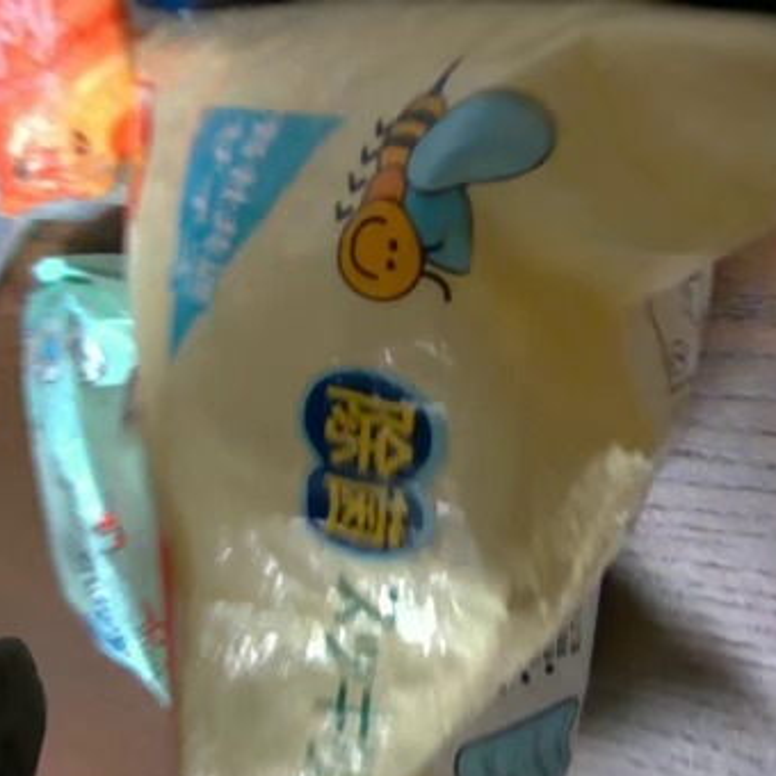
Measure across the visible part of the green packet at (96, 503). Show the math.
Actual span ≈ 9.2 cm
Endpoints: (65, 258), (117, 661)
Span in pixels = √((117 - 65)² + (661 - 258)²) = 406 px
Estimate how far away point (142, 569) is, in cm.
16.1
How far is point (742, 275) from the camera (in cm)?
12.2
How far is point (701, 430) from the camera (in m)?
0.132
